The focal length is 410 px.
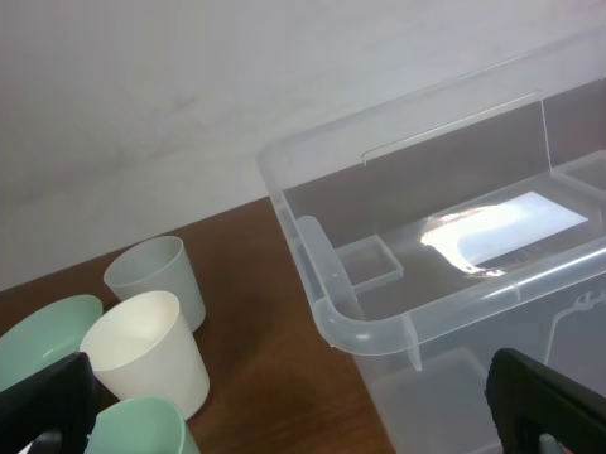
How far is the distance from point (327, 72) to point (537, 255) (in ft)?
1.182

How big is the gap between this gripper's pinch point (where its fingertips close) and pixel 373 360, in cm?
7.7

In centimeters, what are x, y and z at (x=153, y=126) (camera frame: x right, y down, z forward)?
(-20.3, -13.6, 55.1)

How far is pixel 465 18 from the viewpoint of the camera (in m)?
0.570

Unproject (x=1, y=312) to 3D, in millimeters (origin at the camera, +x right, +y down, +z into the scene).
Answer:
(-416, 118, 554)

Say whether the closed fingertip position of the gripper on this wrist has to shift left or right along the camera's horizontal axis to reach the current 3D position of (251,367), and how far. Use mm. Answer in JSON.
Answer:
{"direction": "left", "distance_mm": 41}

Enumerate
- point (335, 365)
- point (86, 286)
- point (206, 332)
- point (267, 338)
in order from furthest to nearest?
point (86, 286) > point (206, 332) > point (267, 338) > point (335, 365)

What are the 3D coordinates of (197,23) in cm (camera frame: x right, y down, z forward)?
(-13.2, -25.6, 51.0)

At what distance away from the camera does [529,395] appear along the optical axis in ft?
0.263

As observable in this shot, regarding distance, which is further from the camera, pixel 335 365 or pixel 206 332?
pixel 206 332

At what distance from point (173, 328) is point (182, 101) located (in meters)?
0.363

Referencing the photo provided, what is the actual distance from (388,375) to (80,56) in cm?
53.2

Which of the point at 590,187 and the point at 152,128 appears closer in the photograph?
the point at 590,187

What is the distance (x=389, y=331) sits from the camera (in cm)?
14.6

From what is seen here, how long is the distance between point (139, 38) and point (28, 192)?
10.37 inches

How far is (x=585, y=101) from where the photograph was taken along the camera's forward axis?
42.2 centimetres

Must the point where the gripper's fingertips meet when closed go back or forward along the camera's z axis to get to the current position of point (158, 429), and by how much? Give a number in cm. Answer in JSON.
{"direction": "forward", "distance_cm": 13.2}

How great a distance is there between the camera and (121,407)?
22.5 centimetres

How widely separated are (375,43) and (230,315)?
41.1 cm

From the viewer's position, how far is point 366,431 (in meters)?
0.266

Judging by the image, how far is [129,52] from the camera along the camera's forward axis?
1.669 ft

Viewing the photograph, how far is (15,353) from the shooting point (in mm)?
400

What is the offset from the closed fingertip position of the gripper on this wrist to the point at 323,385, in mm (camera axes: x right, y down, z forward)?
(18, 85, 211)

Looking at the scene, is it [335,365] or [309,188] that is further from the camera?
[309,188]

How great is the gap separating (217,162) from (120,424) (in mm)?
416

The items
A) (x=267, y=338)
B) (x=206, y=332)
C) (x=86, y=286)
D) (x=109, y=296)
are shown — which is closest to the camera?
(x=267, y=338)

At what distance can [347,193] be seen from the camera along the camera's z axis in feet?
1.352
